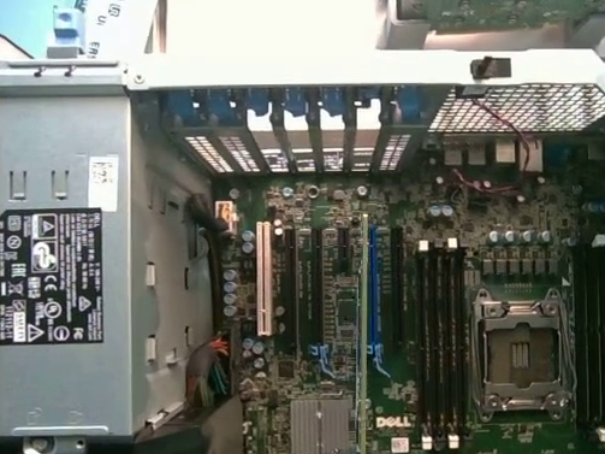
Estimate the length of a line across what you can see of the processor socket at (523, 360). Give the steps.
Physical size ≈ 8.3 cm
Edge pixels: (523, 302), (523, 410)
Size in pixels = 410 − 302 = 108 px
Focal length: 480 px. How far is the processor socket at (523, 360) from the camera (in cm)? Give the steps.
Distance = focal length × physical size / size in pixels = 480 × 8.3 / 108 = 36.9 cm
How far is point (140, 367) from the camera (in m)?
0.233
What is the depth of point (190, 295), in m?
0.318
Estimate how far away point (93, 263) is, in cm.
22.3
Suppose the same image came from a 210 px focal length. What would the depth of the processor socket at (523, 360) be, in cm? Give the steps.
Distance = focal length × physical size / size in pixels = 210 × 8.3 / 108 = 16.1 cm
